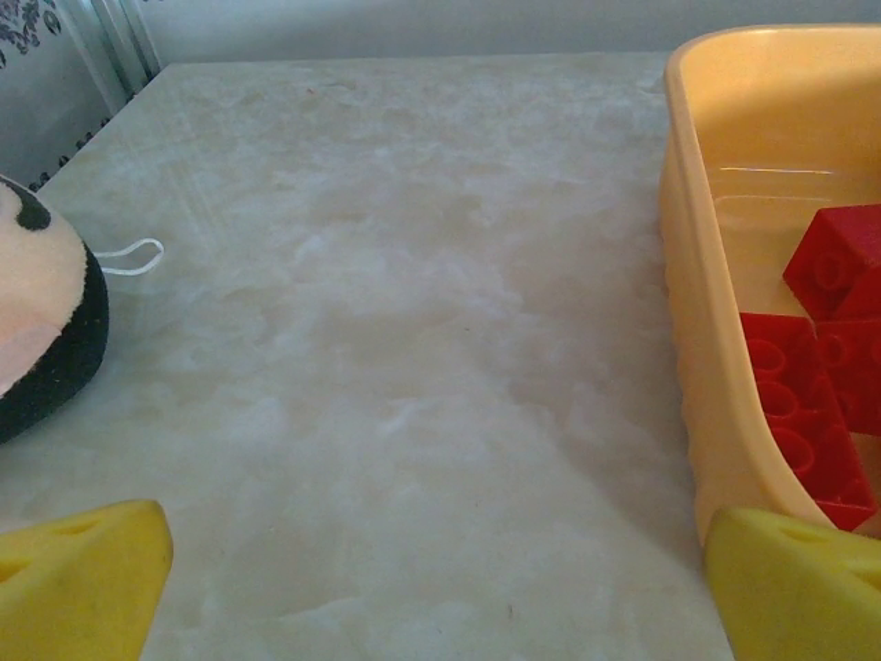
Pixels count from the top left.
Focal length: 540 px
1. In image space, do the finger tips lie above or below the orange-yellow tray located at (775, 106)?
below
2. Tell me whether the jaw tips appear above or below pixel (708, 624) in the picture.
above
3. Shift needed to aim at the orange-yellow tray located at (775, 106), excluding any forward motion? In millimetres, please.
right: 138 and up: 60
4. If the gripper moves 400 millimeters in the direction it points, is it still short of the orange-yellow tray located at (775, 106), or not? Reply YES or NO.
NO
